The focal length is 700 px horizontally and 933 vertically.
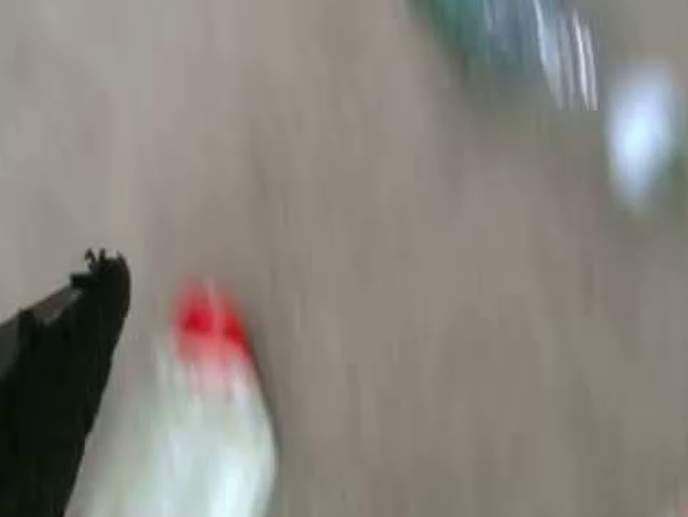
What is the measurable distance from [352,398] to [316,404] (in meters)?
0.022

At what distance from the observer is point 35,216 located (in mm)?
557

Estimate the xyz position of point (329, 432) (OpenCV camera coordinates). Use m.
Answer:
(-0.007, 0.067, 0.354)

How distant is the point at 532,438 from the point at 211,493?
16.8 cm

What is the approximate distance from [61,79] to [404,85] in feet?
1.118

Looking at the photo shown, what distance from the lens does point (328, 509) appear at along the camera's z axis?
34.3cm

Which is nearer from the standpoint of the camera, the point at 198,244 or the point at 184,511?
the point at 184,511

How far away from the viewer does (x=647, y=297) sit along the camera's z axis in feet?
0.939

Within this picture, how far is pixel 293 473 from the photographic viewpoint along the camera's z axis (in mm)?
360

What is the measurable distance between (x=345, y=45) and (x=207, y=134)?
0.355 ft

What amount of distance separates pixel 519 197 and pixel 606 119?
4.7 cm

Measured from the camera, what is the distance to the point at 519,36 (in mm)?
354

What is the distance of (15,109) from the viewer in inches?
24.52

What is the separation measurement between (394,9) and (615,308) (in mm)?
188

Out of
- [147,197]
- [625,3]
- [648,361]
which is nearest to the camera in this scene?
[648,361]

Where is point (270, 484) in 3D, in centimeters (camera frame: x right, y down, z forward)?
(-3.8, 8.9, 36.6)

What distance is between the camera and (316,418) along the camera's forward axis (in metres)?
0.361

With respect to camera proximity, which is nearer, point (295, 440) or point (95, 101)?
point (295, 440)

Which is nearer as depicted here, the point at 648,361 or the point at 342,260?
the point at 648,361

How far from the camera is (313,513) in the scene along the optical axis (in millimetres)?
347

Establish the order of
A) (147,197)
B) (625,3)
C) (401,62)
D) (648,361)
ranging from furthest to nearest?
1. (147,197)
2. (401,62)
3. (625,3)
4. (648,361)

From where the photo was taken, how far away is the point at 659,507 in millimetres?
261

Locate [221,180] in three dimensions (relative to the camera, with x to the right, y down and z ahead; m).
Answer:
(-0.077, -0.037, 0.448)
